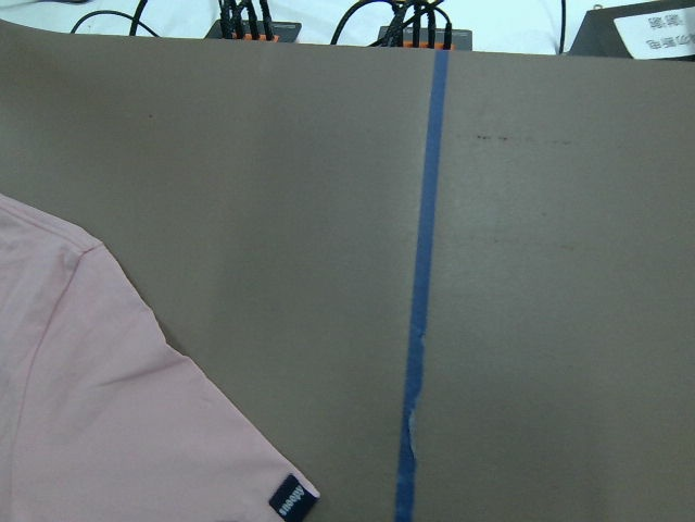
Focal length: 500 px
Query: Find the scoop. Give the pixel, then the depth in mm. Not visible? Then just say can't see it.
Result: can't see it
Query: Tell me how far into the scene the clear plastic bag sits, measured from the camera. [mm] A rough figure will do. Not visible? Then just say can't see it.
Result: can't see it
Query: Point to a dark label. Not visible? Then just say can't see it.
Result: (291,504)
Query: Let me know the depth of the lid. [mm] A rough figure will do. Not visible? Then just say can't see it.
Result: can't see it
